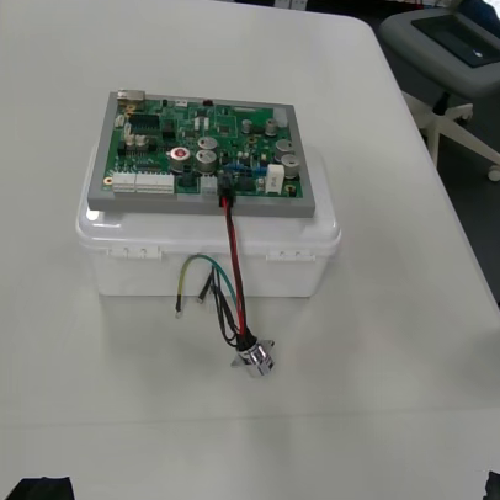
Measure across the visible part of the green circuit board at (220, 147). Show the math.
True size ≈ 16.7 cm
Edges: (110, 144), (289, 149)
Size in pixels = √((289 − 110)² + (149 − 144)²) = 179 px
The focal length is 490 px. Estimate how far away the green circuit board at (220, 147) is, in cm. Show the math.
Distance = focal length × true size ÷ size in pixels = 490 × 16.7 ÷ 179 = 45.7 cm
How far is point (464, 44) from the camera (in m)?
1.633
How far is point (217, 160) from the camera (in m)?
0.446
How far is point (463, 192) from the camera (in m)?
1.829
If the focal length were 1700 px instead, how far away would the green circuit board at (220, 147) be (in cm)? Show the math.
Distance = focal length × true size ÷ size in pixels = 1700 × 16.7 ÷ 179 = 158.6 cm
